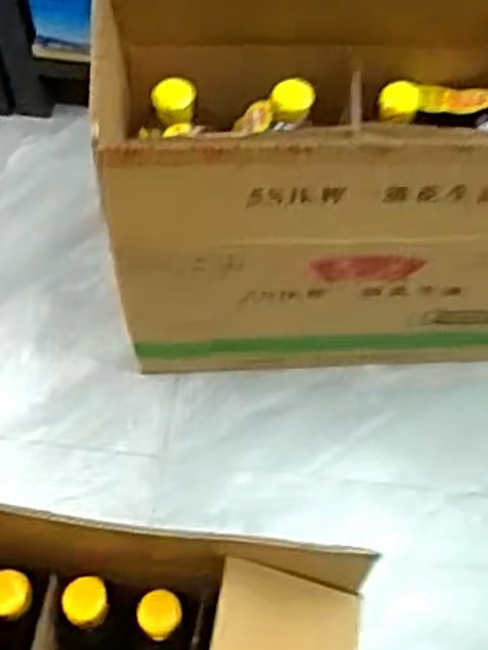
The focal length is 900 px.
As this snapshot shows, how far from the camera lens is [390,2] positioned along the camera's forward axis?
0.862 meters

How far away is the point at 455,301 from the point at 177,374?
33.4 cm

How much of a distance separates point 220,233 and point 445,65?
34.9 centimetres

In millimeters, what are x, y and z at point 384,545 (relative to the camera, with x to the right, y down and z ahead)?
(152, 234, 989)

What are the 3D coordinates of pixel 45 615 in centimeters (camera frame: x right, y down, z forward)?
(-15.3, 22.3, 73.8)

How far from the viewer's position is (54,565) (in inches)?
29.44

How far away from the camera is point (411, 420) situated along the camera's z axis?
1042 millimetres

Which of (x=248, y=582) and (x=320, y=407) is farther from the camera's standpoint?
(x=320, y=407)

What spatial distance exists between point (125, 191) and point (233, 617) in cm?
35.3

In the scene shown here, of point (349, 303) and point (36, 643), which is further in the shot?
point (349, 303)

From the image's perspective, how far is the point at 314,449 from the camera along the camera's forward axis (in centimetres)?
102.2

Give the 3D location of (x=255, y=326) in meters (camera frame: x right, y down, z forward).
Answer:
(0.013, 0.000, 0.960)

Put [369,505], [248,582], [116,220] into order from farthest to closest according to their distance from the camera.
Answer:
[369,505] > [116,220] > [248,582]

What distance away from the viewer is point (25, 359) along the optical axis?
3.534 ft

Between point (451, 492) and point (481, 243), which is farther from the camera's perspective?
point (451, 492)

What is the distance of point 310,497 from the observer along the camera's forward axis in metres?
1.016

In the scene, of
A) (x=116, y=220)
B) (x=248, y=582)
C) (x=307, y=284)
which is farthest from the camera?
(x=307, y=284)

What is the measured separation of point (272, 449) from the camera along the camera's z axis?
1021 mm

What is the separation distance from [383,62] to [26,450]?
0.581 m

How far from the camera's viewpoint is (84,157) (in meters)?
1.222

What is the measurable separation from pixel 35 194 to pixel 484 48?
607 millimetres

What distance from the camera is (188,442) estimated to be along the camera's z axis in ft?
3.348

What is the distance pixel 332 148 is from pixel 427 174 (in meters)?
0.089
